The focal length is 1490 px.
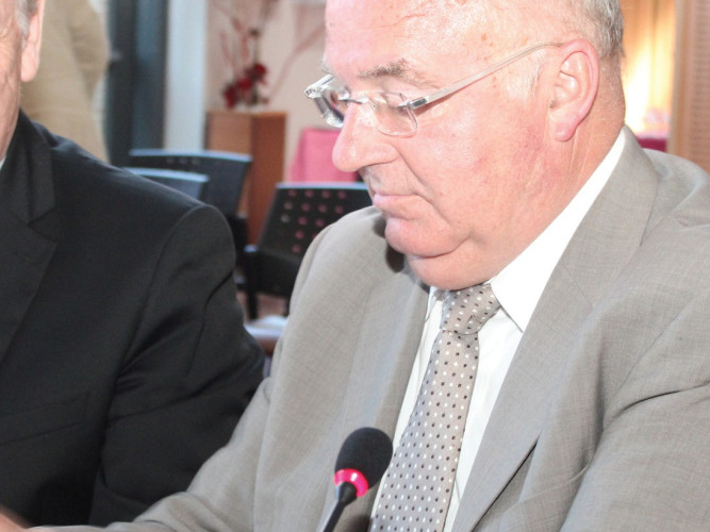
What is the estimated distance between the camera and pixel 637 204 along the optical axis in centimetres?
150

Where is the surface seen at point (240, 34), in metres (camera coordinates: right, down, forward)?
(-0.68, -1.37, 8.90)

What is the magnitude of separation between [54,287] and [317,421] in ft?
1.51

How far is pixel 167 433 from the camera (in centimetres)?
189

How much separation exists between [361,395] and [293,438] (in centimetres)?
9

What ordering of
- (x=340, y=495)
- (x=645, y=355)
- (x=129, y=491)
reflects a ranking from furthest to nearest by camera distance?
(x=129, y=491) > (x=645, y=355) > (x=340, y=495)

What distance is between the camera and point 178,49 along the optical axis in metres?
8.77

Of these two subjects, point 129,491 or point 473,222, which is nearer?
point 473,222

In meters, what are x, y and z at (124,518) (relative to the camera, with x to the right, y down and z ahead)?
(-0.30, 0.32, 1.88)

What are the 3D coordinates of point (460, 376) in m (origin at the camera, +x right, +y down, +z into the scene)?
(0.11, 0.11, 1.55)

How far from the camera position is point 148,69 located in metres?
8.74

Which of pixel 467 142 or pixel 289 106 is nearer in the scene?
pixel 467 142

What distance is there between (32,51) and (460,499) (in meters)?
0.92

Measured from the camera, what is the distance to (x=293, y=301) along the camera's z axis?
5.89 feet

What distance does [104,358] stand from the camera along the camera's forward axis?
1870 mm

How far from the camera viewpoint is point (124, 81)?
28.6 feet

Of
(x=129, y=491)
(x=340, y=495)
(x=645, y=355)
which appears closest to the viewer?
(x=340, y=495)

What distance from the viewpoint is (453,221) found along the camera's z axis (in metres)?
1.52

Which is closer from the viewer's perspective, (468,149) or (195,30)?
(468,149)

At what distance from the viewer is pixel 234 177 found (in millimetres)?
4984

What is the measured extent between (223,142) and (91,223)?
269 inches

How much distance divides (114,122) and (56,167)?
6.76m

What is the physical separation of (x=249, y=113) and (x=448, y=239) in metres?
7.39
